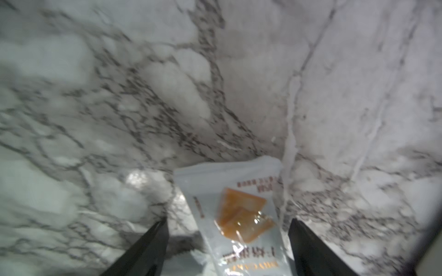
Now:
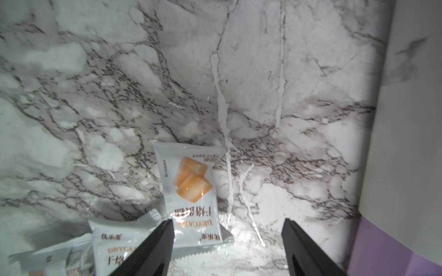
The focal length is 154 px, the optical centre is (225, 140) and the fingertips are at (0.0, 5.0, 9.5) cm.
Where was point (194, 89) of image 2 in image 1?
[256, 125]
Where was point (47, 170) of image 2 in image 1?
[41, 217]
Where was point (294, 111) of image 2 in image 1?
[379, 162]
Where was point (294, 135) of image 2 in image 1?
[369, 191]
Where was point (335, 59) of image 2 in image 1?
out of view
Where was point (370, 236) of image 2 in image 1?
out of view
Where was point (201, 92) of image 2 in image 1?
[265, 130]
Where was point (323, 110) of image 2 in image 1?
[415, 163]
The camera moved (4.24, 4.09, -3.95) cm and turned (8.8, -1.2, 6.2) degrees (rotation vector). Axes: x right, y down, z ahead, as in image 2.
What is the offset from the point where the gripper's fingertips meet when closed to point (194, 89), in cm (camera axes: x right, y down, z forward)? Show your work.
Match in image 1: (256, 125)
Lens distortion: small
Corrected for the turn = (256, 125) rotated by (-8.8, 1.2, -6.2) degrees = (259, 145)
Disparity in x = 259 - 194 = 65 px
Pixels from centre = 259 - 225 = 34 px
Depth = (focal length × move right - pixels from centre × move ahead) / disparity = (154 × 4.24 - 34 × (-3.95)) / 65 = (652.96 - (-134.3)) / 65 = 787.26 / 65 = 12.1 cm
Right of the camera ≈ -2.5 cm
Down from the camera ≈ -3.8 cm
Offset = (right, down, depth) - fingertips = (-2.5, -3.8, 12.1) - (0.0, 5.0, 9.5) = (-2.5, -8.8, 2.6) cm
Between the fingers? no
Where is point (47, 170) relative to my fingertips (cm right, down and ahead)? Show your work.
Match in image 1: (41, 217)
Lens distortion: small
Corrected for the turn = (41, 217) rotated by (-8.8, 1.2, -6.2) degrees = (41, 269)
Disparity in y = 269 - 170 = 99 px
Pixels from centre = 269 - 140 = 129 px
Depth = (focal length × move down - pixels from centre × move ahead) / disparity = (154 × 4.09 - 129 × (-3.95)) / 99 = (629.86 - (-509.55)) / 99 = 1139.41 / 99 = 11.5 cm
Right of the camera = (x - centre x) × depth / focal length = (47 - 225) × 11.5 / 154 = -13.3 cm
Down from the camera = (y - centre y) × depth / focal length = (170 - 140) × 11.5 / 154 = 2.2 cm
Offset = (right, down, depth) - fingertips = (-13.3, 2.2, 11.5) - (0.0, 5.0, 9.5) = (-13.3, -2.8, 2.0) cm
Between the fingers? no
